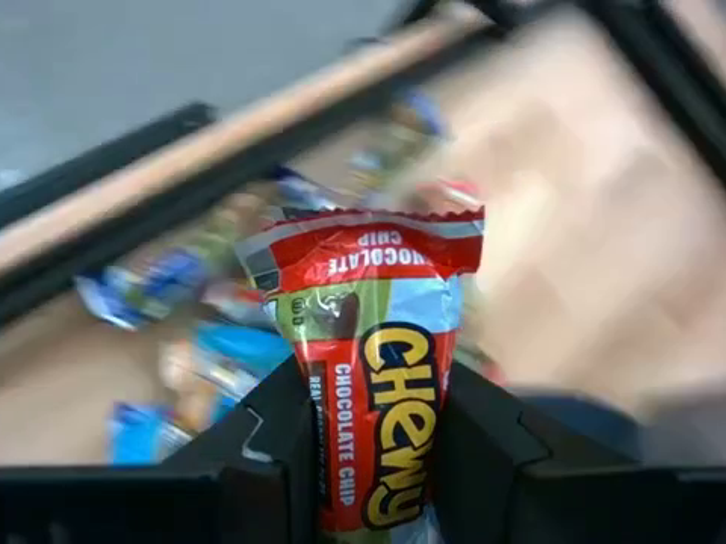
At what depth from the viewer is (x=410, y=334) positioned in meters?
0.075

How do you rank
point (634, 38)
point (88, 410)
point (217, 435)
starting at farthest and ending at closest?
point (634, 38) → point (88, 410) → point (217, 435)

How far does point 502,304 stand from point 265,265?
0.274 metres

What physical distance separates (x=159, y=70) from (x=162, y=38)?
96 mm

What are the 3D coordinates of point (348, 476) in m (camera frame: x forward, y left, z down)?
(0.076, 0.002, 0.032)

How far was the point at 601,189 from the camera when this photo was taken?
0.398m

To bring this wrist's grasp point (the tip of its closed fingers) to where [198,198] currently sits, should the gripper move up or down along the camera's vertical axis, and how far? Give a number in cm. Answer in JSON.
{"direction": "up", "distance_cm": 5.8}

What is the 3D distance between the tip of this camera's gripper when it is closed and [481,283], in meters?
0.231

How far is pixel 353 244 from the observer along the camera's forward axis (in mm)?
76

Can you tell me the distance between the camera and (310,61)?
1.352 m

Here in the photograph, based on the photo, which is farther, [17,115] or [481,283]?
[17,115]

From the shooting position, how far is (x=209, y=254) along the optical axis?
0.235 m

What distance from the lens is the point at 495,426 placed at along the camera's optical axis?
69 millimetres

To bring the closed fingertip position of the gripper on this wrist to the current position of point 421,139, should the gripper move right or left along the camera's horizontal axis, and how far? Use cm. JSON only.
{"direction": "right", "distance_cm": 3.6}

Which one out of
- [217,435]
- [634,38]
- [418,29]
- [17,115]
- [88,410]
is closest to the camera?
[217,435]

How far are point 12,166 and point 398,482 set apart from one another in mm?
1199

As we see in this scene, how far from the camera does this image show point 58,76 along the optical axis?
107.1 cm

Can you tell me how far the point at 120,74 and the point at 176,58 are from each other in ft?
0.482

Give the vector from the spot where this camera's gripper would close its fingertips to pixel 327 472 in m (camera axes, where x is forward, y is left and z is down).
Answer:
(-0.034, 0.007, 0.011)

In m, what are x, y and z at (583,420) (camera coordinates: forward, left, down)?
(0.325, -0.141, 0.096)

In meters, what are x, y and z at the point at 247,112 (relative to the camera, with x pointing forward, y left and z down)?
(0.288, 0.070, -0.095)

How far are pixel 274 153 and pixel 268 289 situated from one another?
21.2 cm

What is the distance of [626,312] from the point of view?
0.372 meters

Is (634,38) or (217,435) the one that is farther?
(634,38)

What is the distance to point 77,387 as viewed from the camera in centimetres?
21.8

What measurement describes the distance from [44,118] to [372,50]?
1.012 metres

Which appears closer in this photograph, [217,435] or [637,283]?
[217,435]
